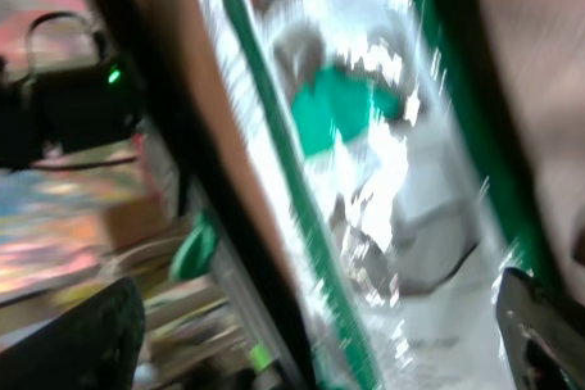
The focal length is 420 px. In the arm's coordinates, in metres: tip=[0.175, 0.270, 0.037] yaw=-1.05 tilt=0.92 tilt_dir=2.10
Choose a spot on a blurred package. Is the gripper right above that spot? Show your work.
Blurred package: pixel (400, 172)
Going straight down, the gripper lands at: (409, 255)
Error right in the picture: about -0.007 m
Error up in the picture: about 0.021 m
Picture right, in the arm's axes = (cos(yaw), sin(yaw)) = (cos(-1.05), sin(-1.05)) = (0.498, -0.867)
Picture up, in the arm's axes = (-sin(yaw), cos(yaw)) = (0.867, 0.498)
Move = error right * picture right + error up * picture up = -0.007 * (0.498, -0.867) + 0.021 * (0.867, 0.498) = (0.015, 0.017) m
New position = tip + move = (0.175, 0.270) + (0.015, 0.017) = (0.190, 0.287) m
Distance to move = sqrt(0.015^2 + 0.017^2) = 0.023 m
Lined up (within 0.02 m)? 0.023 >= 0.02, so no
